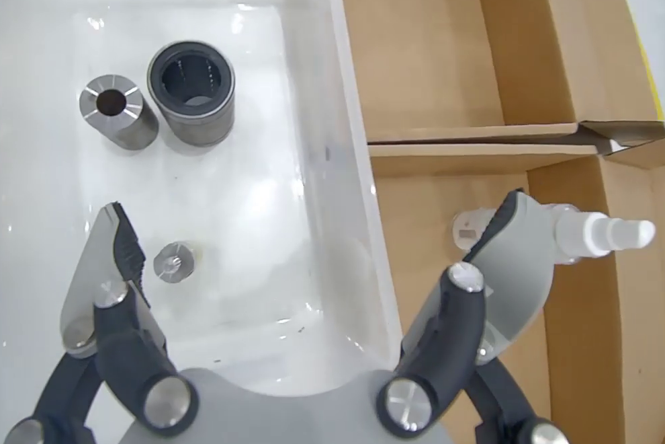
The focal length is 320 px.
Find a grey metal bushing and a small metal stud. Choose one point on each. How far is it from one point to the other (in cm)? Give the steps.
Grey metal bushing: pixel (114, 110), depth ≈ 20.7 cm
Small metal stud: pixel (174, 261), depth ≈ 19.9 cm
Difference in the image plane ≈ 10.5 cm
Depth difference = 20.7 - 19.9 = 0.8 cm
Total distance = √(difference in the image plane² + depth difference²) = √(10.5² + 0.8²) = 10.5 cm
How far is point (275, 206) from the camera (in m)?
0.264
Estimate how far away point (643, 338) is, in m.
0.254
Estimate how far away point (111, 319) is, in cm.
7.6
